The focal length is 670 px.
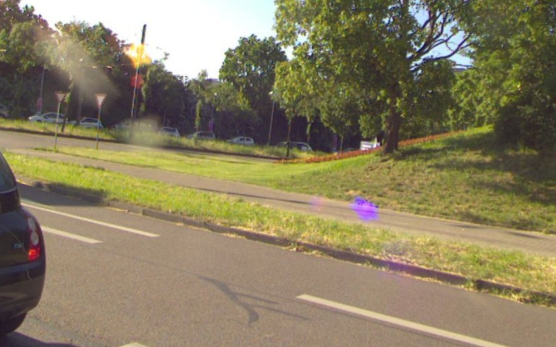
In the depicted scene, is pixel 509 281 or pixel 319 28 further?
pixel 319 28

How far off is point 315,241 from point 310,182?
13.1 m

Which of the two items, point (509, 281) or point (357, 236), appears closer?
point (509, 281)

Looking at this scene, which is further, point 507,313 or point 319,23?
point 319,23

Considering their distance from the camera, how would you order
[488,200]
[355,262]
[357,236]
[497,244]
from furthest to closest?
[488,200] → [497,244] → [357,236] → [355,262]

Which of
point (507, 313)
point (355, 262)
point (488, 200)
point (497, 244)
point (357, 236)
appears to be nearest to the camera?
point (507, 313)

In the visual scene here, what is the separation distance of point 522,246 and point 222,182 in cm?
1195

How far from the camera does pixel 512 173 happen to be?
2034 centimetres

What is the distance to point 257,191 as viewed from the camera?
2117cm

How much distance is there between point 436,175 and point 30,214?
18.3m

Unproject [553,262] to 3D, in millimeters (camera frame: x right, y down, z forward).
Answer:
(4589, 1422, 11656)

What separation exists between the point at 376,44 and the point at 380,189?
14.3 ft

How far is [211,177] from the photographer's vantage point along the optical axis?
83.2 ft

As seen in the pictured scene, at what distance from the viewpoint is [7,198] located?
416cm

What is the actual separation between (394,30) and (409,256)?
1535cm

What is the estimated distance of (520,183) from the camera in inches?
766

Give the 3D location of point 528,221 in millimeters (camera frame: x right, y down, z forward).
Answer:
(6015, 1097, 16717)

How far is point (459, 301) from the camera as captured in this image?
27.9ft

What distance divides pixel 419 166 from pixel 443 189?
2808 mm

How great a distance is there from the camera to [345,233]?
486 inches

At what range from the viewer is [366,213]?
17.0 meters

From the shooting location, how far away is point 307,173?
1009 inches

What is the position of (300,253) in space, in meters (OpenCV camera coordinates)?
(0.34, 1.20, 10.57)
